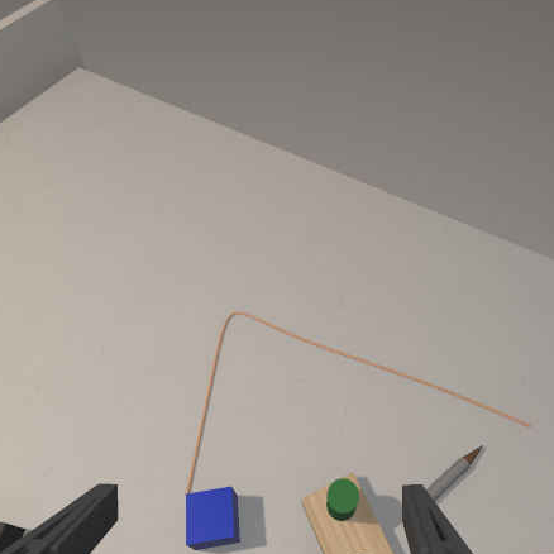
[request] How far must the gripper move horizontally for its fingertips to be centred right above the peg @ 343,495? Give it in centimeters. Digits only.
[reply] 7
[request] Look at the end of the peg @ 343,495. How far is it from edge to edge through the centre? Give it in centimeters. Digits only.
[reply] 3
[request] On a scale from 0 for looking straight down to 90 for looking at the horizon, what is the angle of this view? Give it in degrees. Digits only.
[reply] 34
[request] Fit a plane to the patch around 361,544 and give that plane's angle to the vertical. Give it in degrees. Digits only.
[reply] 90
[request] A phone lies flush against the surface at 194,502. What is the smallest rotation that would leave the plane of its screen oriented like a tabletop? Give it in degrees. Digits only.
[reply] 0
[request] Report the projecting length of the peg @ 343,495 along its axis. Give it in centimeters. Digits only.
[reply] 4
